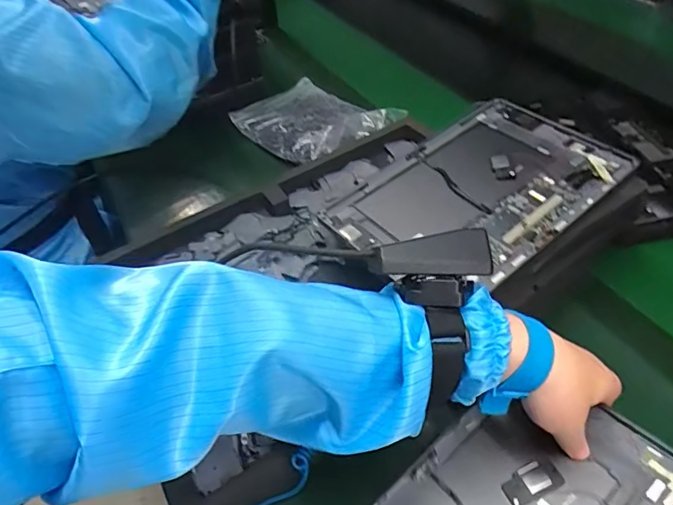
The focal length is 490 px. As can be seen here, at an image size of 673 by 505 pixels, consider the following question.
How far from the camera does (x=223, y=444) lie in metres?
0.378

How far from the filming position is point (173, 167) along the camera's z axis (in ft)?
2.315

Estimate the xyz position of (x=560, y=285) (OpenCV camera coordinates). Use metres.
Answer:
(0.201, 0.029, 0.434)

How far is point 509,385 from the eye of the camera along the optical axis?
0.295 metres

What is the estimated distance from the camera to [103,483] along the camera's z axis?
22.3 cm

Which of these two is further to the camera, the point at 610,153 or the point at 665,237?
the point at 665,237

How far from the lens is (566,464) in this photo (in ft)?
1.105

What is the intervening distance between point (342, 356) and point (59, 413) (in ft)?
0.425

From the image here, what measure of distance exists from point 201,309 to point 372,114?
463 millimetres

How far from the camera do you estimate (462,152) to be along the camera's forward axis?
487 millimetres

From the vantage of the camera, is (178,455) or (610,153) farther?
(610,153)

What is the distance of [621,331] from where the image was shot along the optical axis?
16.05 inches

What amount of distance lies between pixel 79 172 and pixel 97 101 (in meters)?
0.213

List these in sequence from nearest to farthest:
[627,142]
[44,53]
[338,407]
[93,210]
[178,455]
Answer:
[178,455], [338,407], [44,53], [627,142], [93,210]

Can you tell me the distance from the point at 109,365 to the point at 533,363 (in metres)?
0.228

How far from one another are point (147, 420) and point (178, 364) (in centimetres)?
2.9

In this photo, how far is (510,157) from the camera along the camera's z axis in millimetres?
463

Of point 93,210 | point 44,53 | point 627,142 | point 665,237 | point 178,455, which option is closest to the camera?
point 178,455

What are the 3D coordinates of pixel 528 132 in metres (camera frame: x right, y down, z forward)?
(0.196, -0.123, 0.496)

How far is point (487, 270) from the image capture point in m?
0.289

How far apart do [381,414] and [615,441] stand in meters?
0.187

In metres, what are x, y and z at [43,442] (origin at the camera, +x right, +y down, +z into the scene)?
(-0.124, 0.081, 0.208)

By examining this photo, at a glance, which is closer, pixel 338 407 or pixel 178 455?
pixel 178 455
